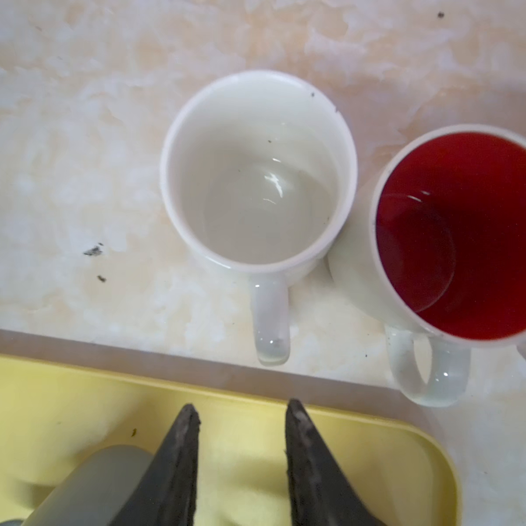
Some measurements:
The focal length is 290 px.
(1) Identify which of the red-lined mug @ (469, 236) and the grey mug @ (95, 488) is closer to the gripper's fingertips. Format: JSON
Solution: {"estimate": "grey mug"}
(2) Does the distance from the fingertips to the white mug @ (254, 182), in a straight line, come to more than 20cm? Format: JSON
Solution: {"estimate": false}
